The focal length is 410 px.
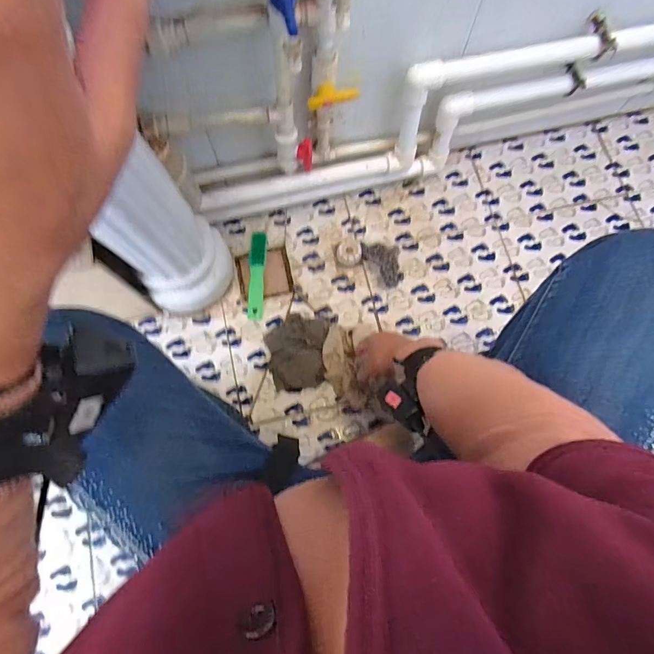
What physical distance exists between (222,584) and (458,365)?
0.935 ft

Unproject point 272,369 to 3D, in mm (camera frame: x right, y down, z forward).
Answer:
(-108, 83, 796)

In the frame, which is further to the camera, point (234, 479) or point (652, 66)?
point (652, 66)

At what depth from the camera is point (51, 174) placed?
0.123 meters

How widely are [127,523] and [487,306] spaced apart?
28.52 inches

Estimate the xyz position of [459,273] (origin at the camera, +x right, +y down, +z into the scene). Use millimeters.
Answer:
(276, -111, 855)

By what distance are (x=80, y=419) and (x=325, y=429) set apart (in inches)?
23.52

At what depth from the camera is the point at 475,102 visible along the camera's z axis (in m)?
0.738

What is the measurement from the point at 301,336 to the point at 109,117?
2.085 feet

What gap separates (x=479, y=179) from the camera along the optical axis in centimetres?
91.5

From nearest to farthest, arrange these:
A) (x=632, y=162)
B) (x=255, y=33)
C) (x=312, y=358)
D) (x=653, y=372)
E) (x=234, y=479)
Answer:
(x=653, y=372)
(x=234, y=479)
(x=255, y=33)
(x=312, y=358)
(x=632, y=162)

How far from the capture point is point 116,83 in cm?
14.2

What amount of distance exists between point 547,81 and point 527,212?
241mm

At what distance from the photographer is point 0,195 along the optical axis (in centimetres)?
11.7

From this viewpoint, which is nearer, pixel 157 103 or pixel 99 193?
pixel 99 193

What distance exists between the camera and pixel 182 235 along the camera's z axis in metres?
0.648

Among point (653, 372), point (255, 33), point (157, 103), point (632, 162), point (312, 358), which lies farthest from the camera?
point (632, 162)

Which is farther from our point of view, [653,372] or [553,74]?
[553,74]

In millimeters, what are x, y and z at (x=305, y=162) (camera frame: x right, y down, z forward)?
(-40, -305, 764)

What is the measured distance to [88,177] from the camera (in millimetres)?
137

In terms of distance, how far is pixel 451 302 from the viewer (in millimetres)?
834

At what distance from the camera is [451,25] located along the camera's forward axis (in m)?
0.636

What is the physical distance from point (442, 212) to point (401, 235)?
4.13 inches
